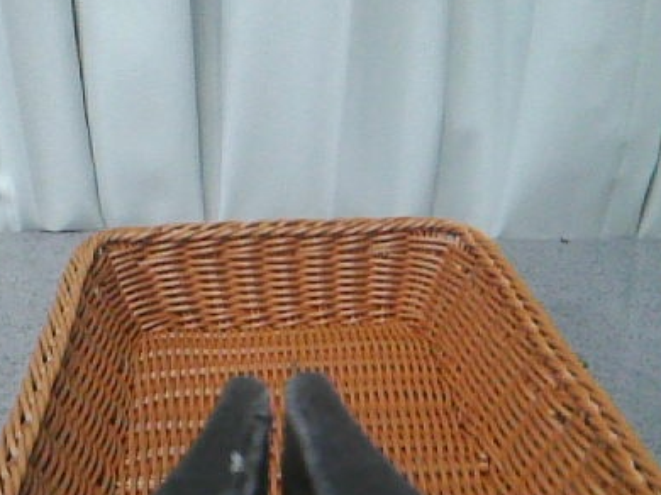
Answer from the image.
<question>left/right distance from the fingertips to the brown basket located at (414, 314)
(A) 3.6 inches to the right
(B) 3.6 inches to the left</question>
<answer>(A) 3.6 inches to the right</answer>
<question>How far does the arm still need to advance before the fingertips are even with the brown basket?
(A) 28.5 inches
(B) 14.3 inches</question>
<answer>(B) 14.3 inches</answer>
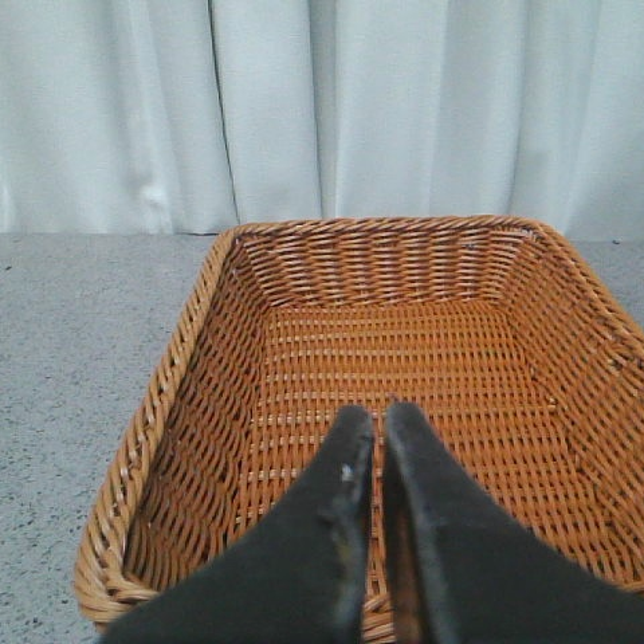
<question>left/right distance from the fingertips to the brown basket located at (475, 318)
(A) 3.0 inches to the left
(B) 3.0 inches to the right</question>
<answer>(B) 3.0 inches to the right</answer>
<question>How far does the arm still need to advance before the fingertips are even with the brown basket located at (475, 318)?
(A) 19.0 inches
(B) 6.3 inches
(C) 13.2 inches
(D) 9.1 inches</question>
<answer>(C) 13.2 inches</answer>
